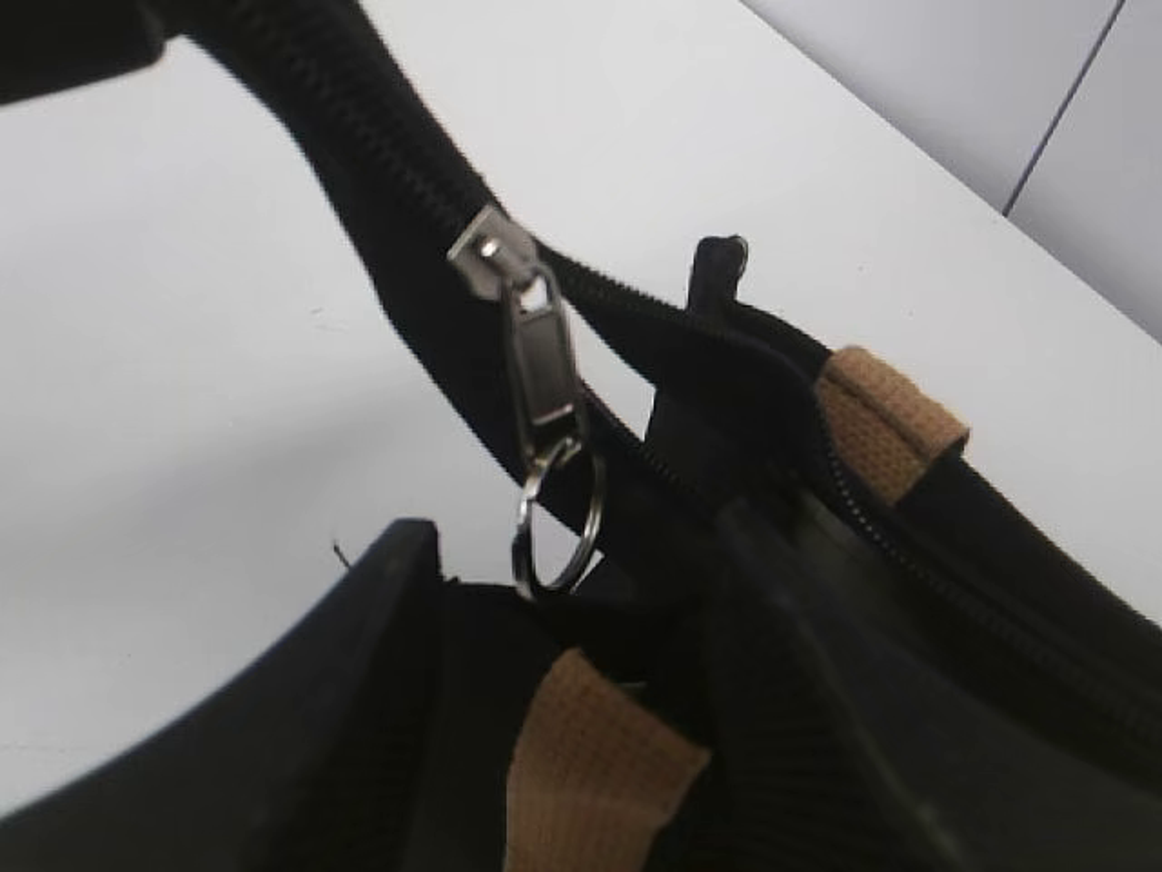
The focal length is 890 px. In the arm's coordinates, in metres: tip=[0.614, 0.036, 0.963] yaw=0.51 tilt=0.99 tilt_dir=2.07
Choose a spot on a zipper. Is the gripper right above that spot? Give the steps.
Zipper: pixel (540, 362)
Spot straight below the gripper: (570, 646)
Gap right in the picture ≈ -0.006 m
Gap up in the picture ≈ 0.026 m
Picture right, in the arm's axes = (cos(yaw), sin(yaw)) = (cos(0.51), sin(0.51)) = (0.873, 0.488)
Picture up, in the arm's axes = (-sin(yaw), cos(yaw)) = (-0.488, 0.873)
Move = gap right × picture right + gap up × picture up = -0.006 × (0.873, 0.488) + 0.026 × (-0.488, 0.873) = (-0.018, 0.020) m
Goal = tip + move = (0.614, 0.036) + (-0.018, 0.020) = (0.596, 0.056) m
Distance to move = √((-0.018)² + 0.020²) = 0.027 m
Lined up (within 0.02 m)? 0.027 ≥ 0.02, so no
